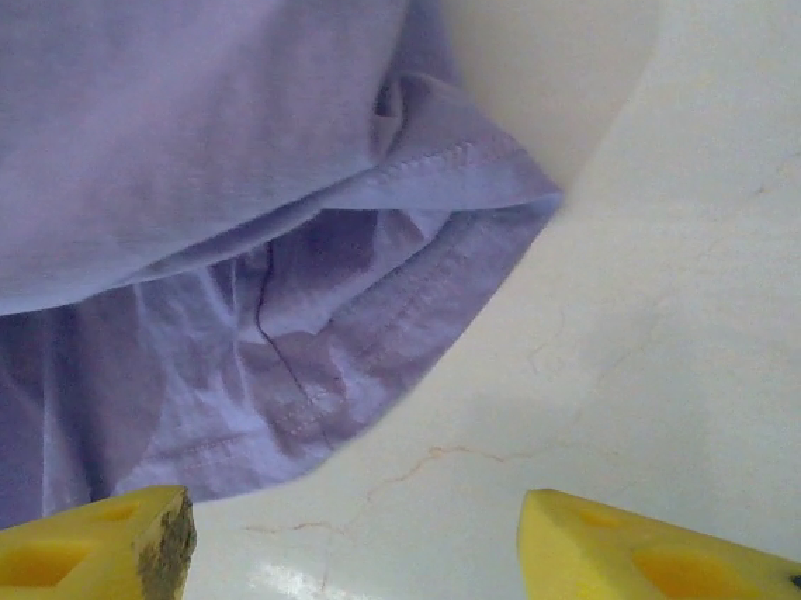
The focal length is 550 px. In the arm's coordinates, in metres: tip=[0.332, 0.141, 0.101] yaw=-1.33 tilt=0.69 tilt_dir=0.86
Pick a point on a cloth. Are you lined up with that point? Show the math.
Cloth: pixel (212, 210)
Spot straight below the gripper: (475, 443)
Offset right in the image ≈ -0.037 m
Offset up in the image ≈ 0.059 m
Image right, in the arm's axes = (cos(yaw), sin(yaw)) = (cos(-1.33), sin(-1.33)) = (0.238, -0.971)
Image up, in the arm's axes = (-sin(yaw), cos(yaw)) = (0.971, 0.238)
Move = offset right × image right + offset up × image up = -0.037 × (0.238, -0.971) + 0.059 × (0.971, 0.238) = (0.048, 0.050) m
New position = tip + move = (0.332, 0.141) + (0.048, 0.050) = (0.380, 0.191) m
Length of the move = √(0.048² + 0.050²) = 0.069 m
Lined up (within 0.02 m)? 0.069 ≥ 0.02, so no
